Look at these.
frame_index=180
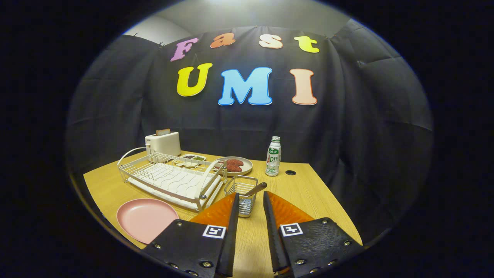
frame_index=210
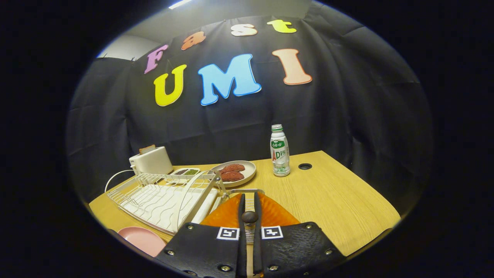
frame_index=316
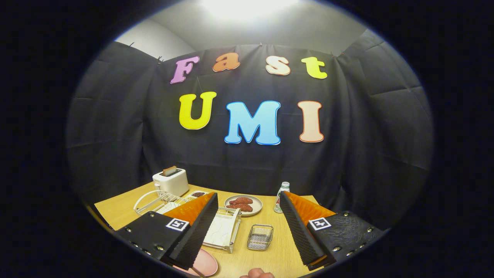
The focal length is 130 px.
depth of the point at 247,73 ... 76.4cm
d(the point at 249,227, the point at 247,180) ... 38.9cm
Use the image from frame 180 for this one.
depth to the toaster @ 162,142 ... 57.1cm
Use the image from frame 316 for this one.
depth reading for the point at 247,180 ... 79.0cm
